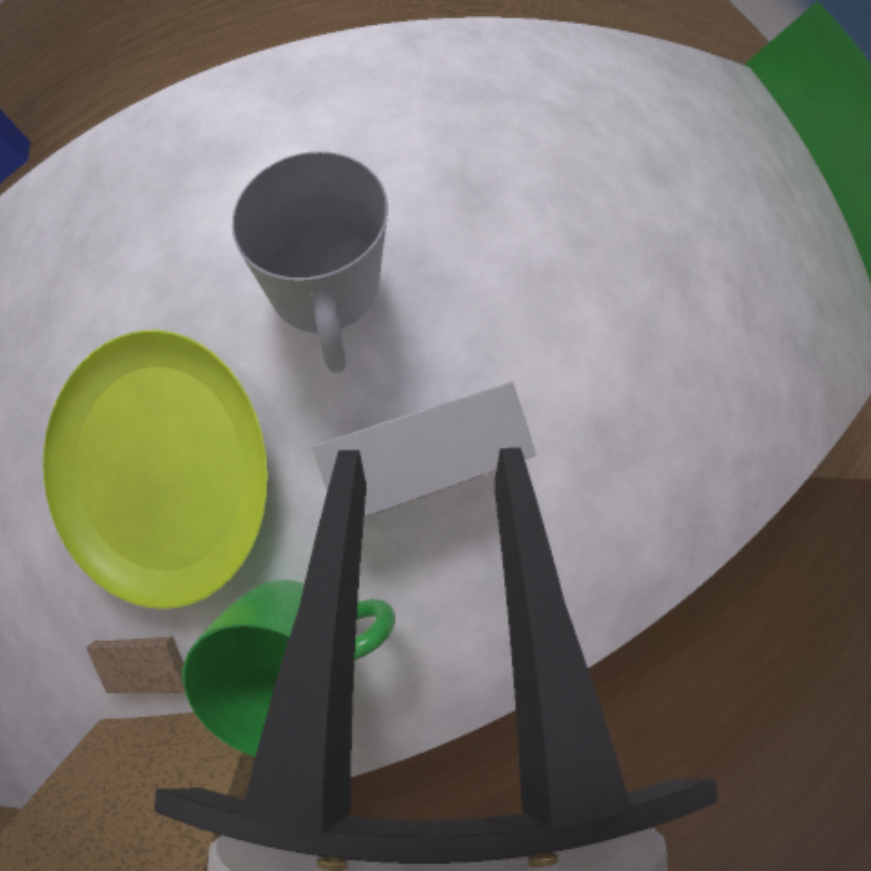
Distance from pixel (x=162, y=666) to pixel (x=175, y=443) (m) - 0.148 m
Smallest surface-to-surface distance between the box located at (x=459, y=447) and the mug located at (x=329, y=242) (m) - 0.030 m
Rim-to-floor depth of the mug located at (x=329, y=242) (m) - 0.073 m
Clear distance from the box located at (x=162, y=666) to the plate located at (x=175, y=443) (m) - 0.030 m
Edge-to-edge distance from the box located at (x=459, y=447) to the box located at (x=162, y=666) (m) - 0.150 m
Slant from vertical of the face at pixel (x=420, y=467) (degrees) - 90°
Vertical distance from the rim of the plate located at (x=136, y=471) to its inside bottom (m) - 0.017 m
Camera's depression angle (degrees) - 80°
